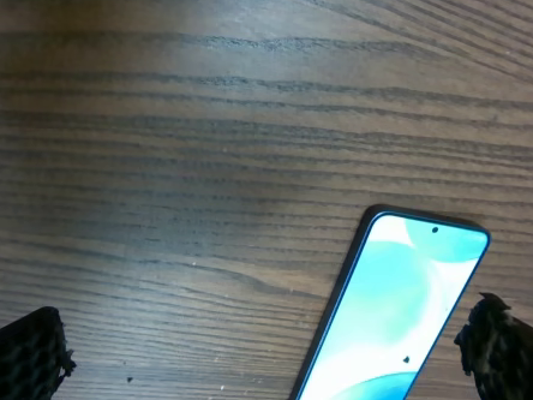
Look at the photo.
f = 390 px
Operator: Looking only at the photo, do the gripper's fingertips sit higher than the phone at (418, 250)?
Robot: No.
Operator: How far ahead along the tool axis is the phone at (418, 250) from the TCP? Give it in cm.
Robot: 9.9 centimeters along the approach axis.
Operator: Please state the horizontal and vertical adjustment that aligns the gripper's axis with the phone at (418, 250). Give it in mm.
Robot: Go 86 millimeters to the right and 45 millimeters down.
